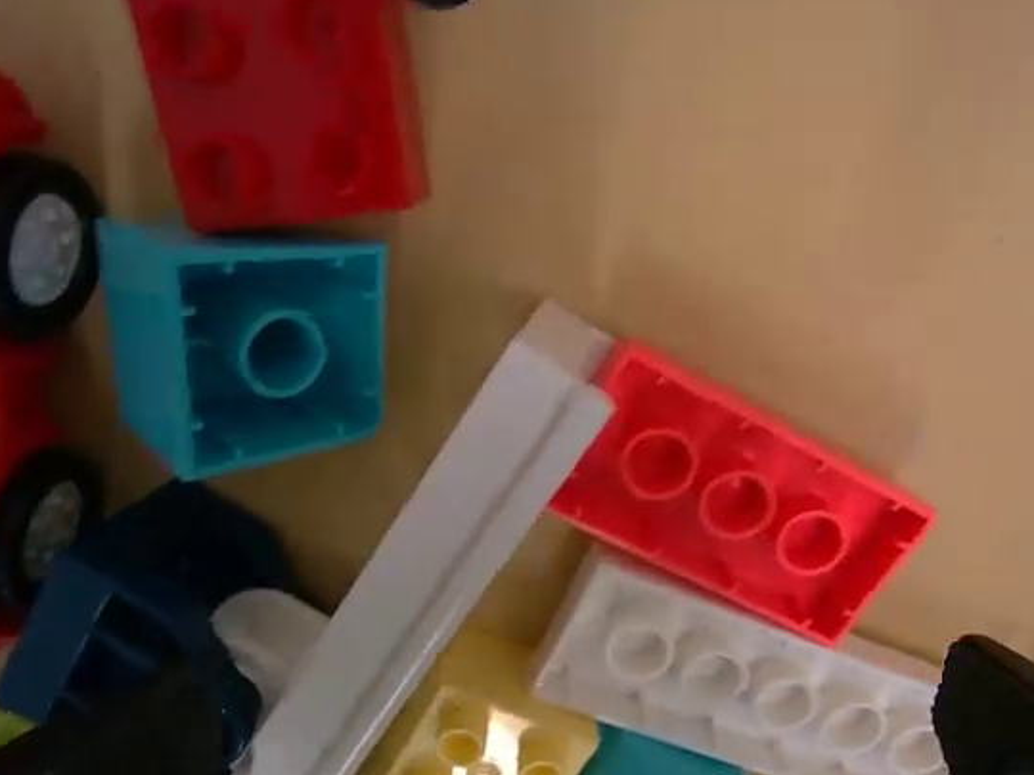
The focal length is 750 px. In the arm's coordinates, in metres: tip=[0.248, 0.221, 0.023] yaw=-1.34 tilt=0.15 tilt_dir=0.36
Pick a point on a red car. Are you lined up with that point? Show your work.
Red car: at (4, 332)
Going straight down, the gripper lands at: (582, 544)
Error right in the image ~ -0.084 m
Error up in the image ~ 0.041 m
Image right, in the arm's axes = (cos(yaw), sin(yaw)) = (cos(-1.34), sin(-1.34)) = (0.229, -0.973)
Image up, in the arm's axes = (-sin(yaw), cos(yaw)) = (0.973, 0.229)
Move = error right * image right + error up * image up = -0.084 * (0.229, -0.973) + 0.041 * (0.973, 0.229) = (0.021, 0.091) m
Goal = tip + move = (0.248, 0.221) + (0.021, 0.091) = (0.269, 0.312) m
Distance to move = sqrt(0.021**2 + 0.091**2) = 0.093 m
Lined up (within 0.02 m)? 0.093 >= 0.02, so no
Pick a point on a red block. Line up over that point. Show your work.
Red block: at (741, 490)
Going straight down, the gripper lands at: (582, 544)
Error right in the image ~ 0.028 m
Error up in the image ~ 0.009 m
Image right, in the arm's axes = (cos(yaw), sin(yaw)) = (cos(-1.34), sin(-1.34)) = (0.229, -0.973)
Image up, in the arm's axes = (-sin(yaw), cos(yaw)) = (0.973, 0.229)
Move = error right * image right + error up * image up = 0.028 * (0.229, -0.973) + 0.009 * (0.973, 0.229) = (0.015, -0.025) m
Goal = tip + move = (0.248, 0.221) + (0.015, -0.025) = (0.263, 0.196) m
Distance to move = sqrt(0.015**2 + (-0.025)**2) = 0.029 m
Lined up already (within 0.02 m)? 0.029 >= 0.02, so no
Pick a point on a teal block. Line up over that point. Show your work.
Teal block: at (255, 351)
Going straight down, the gripper lands at: (582, 544)
Error right in the image ~ -0.049 m
Error up in the image ~ 0.037 m
Image right, in the arm's axes = (cos(yaw), sin(yaw)) = (cos(-1.34), sin(-1.34)) = (0.229, -0.973)
Image up, in the arm's axes = (-sin(yaw), cos(yaw)) = (0.973, 0.229)
Move = error right * image right + error up * image up = -0.049 * (0.229, -0.973) + 0.037 * (0.973, 0.229) = (0.025, 0.056) m
Goal = tip + move = (0.248, 0.221) + (0.025, 0.056) = (0.273, 0.277) m
Distance to move = sqrt(0.025**2 + 0.056**2) = 0.061 m
Lined up already (within 0.02 m)? 0.061 >= 0.02, so no
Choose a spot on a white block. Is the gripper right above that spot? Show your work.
White block: at (741, 684)
Going straight down, the gripper lands at: (582, 544)
Error right in the image ~ 0.030 m
Error up in the image ~ -0.030 m
Image right, in the arm's axes = (cos(yaw), sin(yaw)) = (cos(-1.34), sin(-1.34)) = (0.229, -0.973)
Image up, in the arm's axes = (-sin(yaw), cos(yaw)) = (0.973, 0.229)
Move = error right * image right + error up * image up = 0.030 * (0.229, -0.973) + (-0.030) * (0.973, 0.229) = (-0.022, -0.036) m
Goal = tip + move = (0.248, 0.221) + (-0.022, -0.036) = (0.226, 0.185) m
Distance to move = sqrt((-0.022)**2 + (-0.036)**2) = 0.042 m
Lined up (within 0.02 m)? 0.042 >= 0.02, so no
